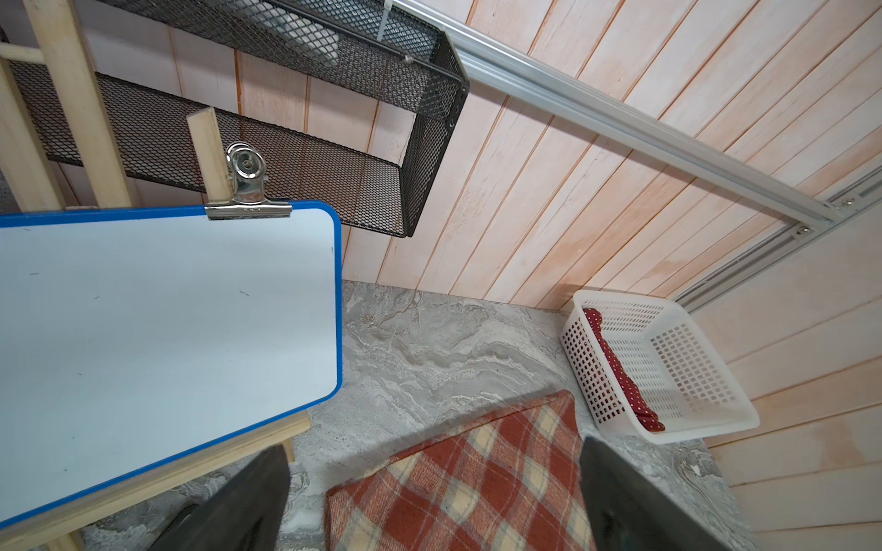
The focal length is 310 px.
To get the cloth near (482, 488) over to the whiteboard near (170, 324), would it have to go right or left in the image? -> left
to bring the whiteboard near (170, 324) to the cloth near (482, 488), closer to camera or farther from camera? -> farther
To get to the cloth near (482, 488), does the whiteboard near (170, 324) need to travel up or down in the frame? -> down
